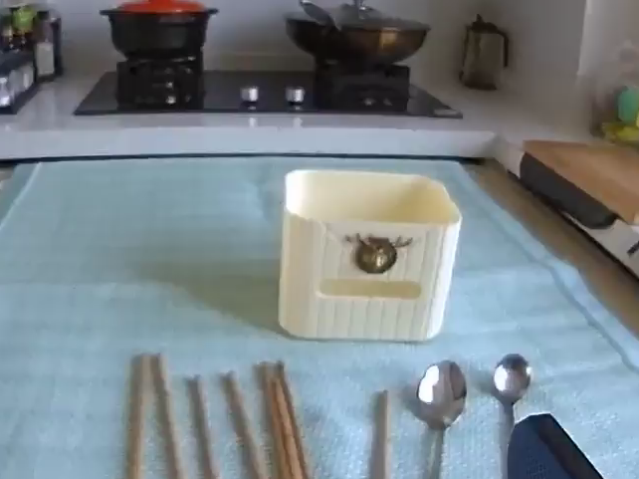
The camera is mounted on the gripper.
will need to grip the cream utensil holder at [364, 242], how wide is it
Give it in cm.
15.5 centimetres.
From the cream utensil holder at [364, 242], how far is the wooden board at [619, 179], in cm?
53.3 centimetres.
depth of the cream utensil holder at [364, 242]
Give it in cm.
52.8 centimetres.
